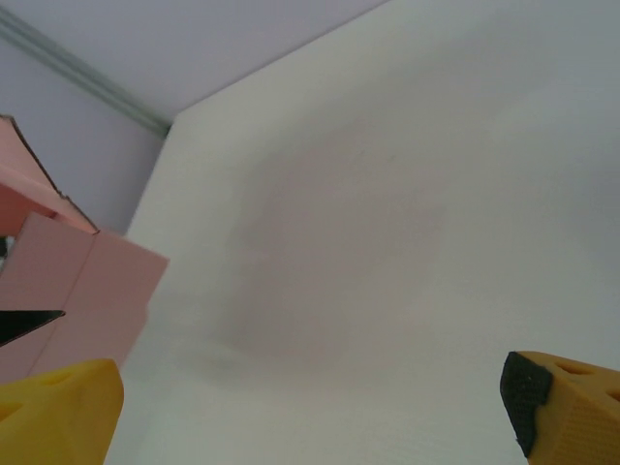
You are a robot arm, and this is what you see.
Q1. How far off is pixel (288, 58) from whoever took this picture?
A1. approx. 573 millimeters

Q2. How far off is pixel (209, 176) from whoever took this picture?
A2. approx. 571 millimeters

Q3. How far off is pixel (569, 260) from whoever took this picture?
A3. approx. 222 millimeters

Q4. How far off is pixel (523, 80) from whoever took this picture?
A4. approx. 294 millimeters

